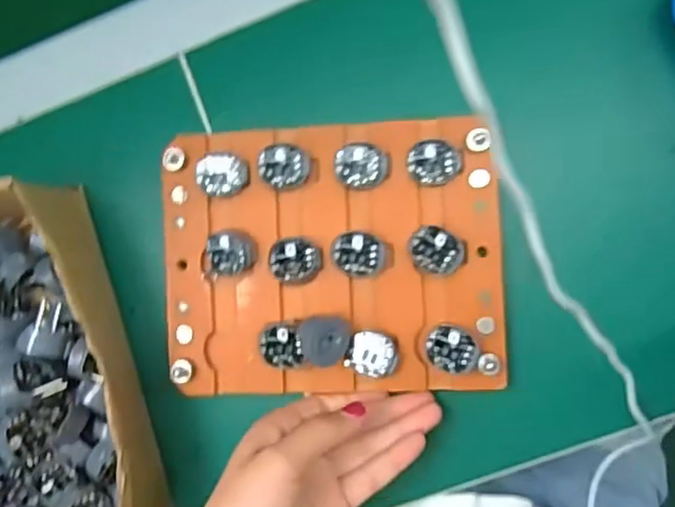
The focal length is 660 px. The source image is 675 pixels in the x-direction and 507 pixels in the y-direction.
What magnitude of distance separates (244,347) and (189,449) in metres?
0.087

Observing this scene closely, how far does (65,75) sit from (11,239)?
11.0cm

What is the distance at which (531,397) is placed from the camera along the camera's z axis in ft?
1.191

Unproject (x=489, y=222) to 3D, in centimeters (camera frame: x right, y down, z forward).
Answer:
(8.3, -1.7, 35.9)

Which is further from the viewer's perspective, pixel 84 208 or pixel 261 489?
pixel 84 208

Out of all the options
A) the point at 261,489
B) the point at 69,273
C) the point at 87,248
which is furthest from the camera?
the point at 87,248

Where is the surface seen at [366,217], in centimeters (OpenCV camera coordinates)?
(1.6, -2.0, 36.9)

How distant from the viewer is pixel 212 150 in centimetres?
37.8

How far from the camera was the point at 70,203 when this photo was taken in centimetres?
38.6

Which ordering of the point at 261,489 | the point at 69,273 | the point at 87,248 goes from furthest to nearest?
the point at 87,248 > the point at 69,273 > the point at 261,489

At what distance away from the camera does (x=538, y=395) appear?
0.363 meters

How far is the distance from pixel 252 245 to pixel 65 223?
10.4 cm

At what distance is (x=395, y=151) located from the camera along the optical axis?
0.364 meters

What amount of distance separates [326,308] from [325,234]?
0.042 metres

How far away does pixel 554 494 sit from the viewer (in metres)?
0.449

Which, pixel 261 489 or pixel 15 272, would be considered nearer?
pixel 261 489

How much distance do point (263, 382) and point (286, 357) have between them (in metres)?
0.022

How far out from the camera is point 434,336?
35.4 centimetres

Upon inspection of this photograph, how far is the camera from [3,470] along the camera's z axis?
1.218 ft

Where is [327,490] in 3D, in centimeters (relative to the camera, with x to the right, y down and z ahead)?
(-0.5, 12.3, 34.0)

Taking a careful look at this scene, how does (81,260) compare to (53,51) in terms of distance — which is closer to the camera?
(81,260)

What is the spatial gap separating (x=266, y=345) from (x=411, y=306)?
8.4 cm

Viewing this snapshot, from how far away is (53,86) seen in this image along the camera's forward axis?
0.416 metres
